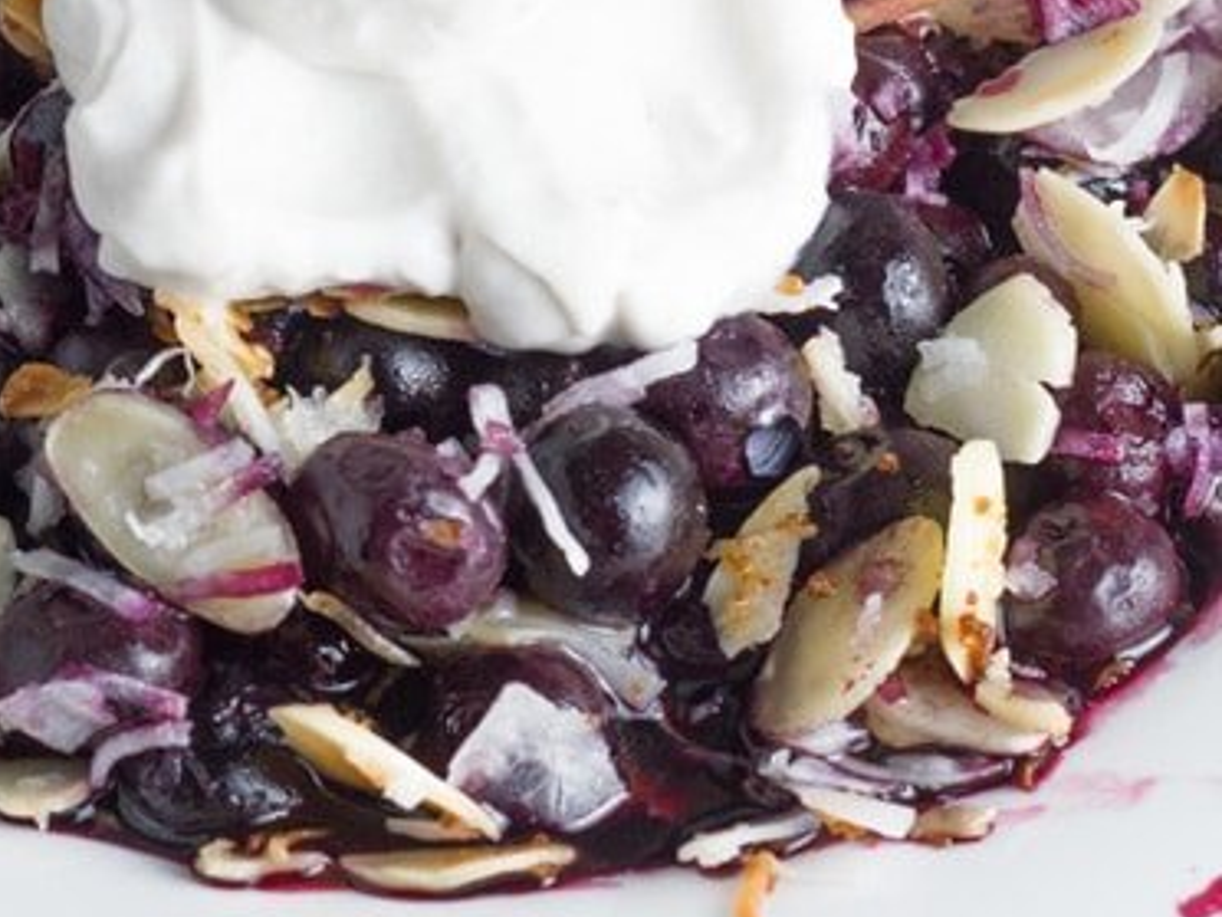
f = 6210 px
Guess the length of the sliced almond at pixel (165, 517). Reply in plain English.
The physical length of the sliced almond at pixel (165, 517) comes to roughly 1.9 centimeters.
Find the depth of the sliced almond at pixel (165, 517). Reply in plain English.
The range from the camera to the sliced almond at pixel (165, 517) is 39.8 centimeters.
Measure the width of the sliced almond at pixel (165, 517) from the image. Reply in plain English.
The physical width of the sliced almond at pixel (165, 517) comes out to 1.0 centimeters.
